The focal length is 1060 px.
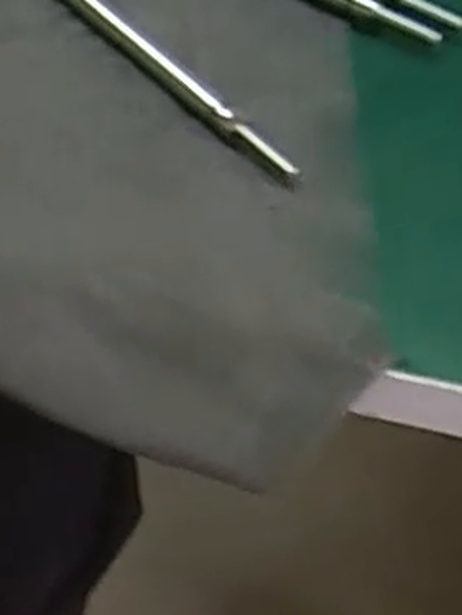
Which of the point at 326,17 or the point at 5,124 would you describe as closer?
the point at 5,124

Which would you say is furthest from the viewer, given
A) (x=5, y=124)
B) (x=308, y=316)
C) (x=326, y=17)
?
(x=326, y=17)

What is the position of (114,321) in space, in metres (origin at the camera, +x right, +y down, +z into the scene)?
(-0.027, 0.003, 0.242)

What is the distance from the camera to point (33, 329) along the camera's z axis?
24.0cm

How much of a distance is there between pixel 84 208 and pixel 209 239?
0.102 feet

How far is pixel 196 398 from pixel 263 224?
49 mm

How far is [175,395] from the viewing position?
0.773 ft

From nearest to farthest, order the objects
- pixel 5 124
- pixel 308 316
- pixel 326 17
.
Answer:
pixel 308 316 → pixel 5 124 → pixel 326 17

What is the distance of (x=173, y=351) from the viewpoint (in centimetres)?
23.9

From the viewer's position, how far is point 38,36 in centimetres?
29.1

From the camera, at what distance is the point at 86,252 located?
0.247 m

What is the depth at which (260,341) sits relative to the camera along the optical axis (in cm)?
24.1

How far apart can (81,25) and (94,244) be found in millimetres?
80

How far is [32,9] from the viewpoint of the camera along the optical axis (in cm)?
29.7

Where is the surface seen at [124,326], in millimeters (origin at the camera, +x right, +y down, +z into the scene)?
(-24, 4, 241)

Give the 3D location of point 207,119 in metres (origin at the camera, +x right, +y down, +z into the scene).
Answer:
(-0.006, -0.049, 0.270)

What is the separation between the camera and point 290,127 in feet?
0.909

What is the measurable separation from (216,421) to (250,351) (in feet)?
0.059

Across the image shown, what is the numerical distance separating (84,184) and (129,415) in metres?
0.060

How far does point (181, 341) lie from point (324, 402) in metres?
0.035

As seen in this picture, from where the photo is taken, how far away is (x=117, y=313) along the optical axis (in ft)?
0.796

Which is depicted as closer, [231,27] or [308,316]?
[308,316]
